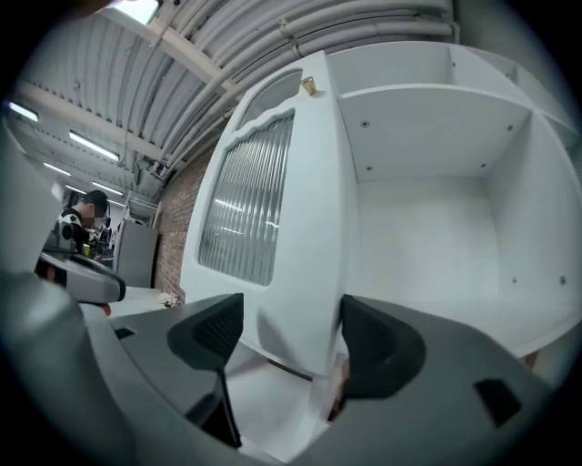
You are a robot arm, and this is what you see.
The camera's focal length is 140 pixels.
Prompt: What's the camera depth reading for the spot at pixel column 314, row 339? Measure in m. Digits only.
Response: 0.086

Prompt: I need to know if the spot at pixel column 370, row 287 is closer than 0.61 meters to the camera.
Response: yes

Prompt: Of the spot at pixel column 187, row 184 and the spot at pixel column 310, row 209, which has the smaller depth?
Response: spot at pixel column 310, row 209

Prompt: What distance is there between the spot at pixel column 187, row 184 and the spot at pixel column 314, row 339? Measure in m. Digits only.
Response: 1.902

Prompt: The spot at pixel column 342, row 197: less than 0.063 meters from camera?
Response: no

